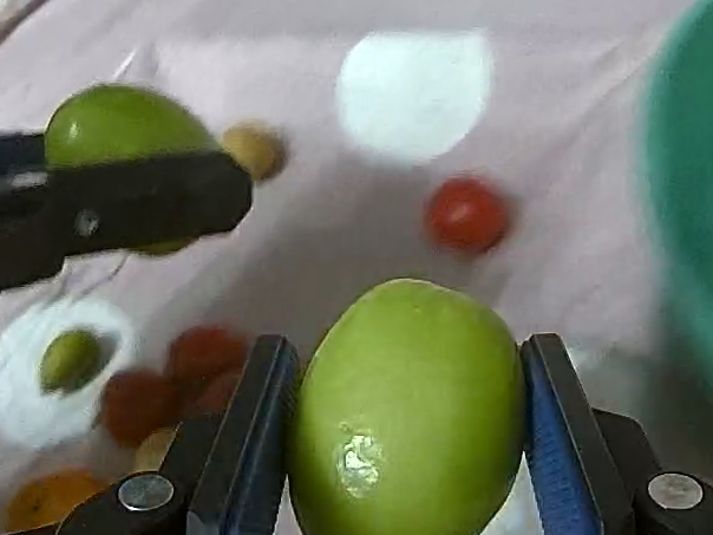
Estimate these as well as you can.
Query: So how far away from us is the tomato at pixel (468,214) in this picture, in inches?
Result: 9.8 in.
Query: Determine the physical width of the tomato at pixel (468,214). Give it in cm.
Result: 2.9 cm.
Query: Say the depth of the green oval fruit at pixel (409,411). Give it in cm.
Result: 9.7 cm.
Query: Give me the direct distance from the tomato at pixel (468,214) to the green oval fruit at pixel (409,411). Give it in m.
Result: 0.153 m.
